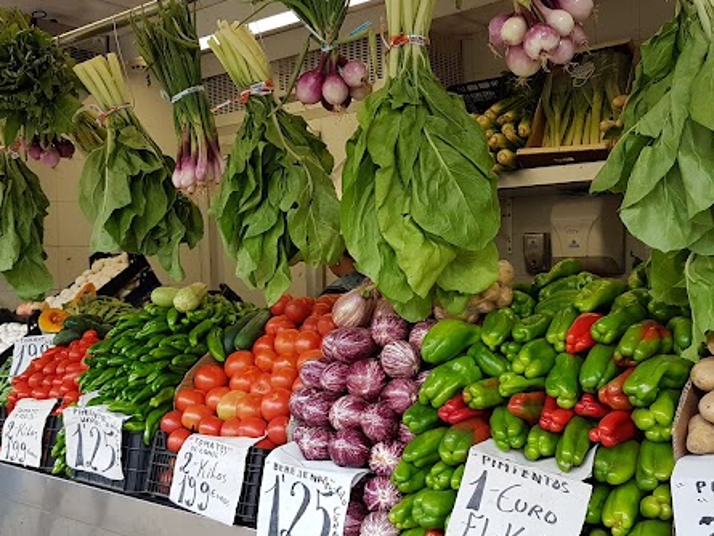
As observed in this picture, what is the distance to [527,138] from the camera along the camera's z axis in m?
3.91

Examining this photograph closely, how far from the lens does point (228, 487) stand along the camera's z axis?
6.74 feet

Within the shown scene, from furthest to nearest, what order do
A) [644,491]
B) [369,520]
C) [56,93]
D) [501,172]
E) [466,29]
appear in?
[466,29] → [501,172] → [56,93] → [369,520] → [644,491]

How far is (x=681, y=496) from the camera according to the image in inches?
53.4

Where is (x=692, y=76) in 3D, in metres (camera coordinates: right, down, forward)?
(0.55, -0.32, 1.35)

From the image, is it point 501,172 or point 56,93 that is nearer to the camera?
point 56,93

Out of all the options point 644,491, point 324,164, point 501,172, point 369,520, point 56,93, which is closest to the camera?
point 644,491

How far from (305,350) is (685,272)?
123cm

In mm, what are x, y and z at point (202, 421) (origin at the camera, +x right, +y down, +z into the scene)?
(-426, 424, 2310)

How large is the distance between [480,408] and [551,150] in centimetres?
227

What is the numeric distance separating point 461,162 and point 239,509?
101 centimetres

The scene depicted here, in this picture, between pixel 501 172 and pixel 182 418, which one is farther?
pixel 501 172

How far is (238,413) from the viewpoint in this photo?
229 cm

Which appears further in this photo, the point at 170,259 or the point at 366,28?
the point at 170,259

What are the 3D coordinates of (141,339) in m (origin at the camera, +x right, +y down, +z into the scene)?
(-0.73, 0.24, 2.82)

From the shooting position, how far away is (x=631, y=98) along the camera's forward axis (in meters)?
1.56

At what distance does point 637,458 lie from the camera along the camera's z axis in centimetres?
153

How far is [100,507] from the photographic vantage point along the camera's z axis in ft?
7.93

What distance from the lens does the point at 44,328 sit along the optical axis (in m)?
3.79

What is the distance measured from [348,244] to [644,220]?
2.03 ft

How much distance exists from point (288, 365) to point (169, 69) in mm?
910

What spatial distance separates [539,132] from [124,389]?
7.53 ft

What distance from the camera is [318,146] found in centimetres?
230
